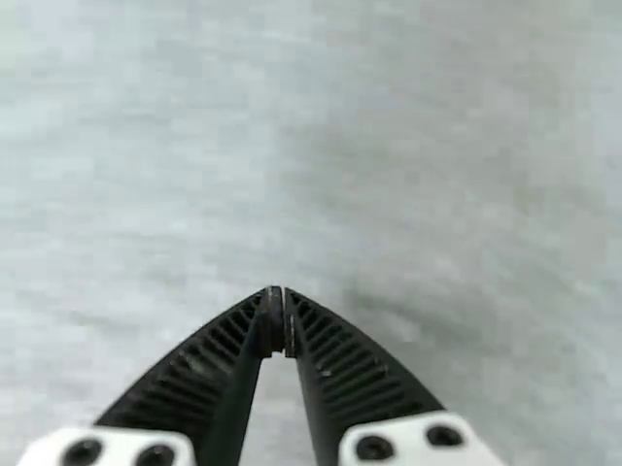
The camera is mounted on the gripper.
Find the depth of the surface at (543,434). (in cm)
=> 18.4 centimeters
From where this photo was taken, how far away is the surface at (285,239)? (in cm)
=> 16.1 centimeters
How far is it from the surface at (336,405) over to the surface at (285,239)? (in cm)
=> 8.3 centimeters
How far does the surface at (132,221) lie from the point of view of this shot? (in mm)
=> 157 millimeters
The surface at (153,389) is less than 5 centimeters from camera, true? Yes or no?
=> no
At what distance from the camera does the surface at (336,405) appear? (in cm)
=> 8.4 centimeters
